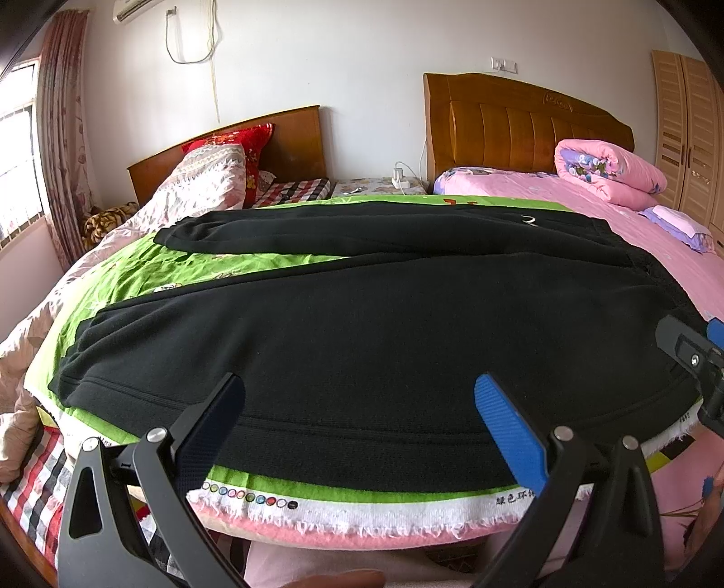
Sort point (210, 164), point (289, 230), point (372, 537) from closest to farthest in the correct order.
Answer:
point (372, 537), point (289, 230), point (210, 164)

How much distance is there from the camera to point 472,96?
1214 millimetres

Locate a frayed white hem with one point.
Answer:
(362, 511)

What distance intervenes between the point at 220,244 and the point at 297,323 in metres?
0.240

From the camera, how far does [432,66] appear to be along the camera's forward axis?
1204 mm

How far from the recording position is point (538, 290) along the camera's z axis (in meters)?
0.243

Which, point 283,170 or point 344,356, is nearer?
point 344,356

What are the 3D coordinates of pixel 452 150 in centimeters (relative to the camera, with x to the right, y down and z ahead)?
(51.9, -85.4, 139.4)

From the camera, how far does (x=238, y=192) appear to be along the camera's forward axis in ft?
3.704

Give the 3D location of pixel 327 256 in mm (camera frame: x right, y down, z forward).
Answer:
(-41, -51, 336)

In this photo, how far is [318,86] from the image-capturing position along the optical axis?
4.254 feet

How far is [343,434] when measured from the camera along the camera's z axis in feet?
0.494

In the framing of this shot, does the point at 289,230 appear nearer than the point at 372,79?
Yes

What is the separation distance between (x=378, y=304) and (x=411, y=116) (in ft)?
5.335

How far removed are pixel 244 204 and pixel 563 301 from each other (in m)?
1.328

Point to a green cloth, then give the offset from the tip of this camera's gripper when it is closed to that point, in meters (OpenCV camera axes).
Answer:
[136, 267], offset (-0.375, -0.088, 0.223)

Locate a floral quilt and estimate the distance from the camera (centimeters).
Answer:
(199, 181), 115.7 centimeters

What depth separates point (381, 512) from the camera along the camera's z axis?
11.4cm

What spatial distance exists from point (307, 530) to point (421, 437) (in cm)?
8.3

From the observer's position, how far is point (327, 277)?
0.941 feet
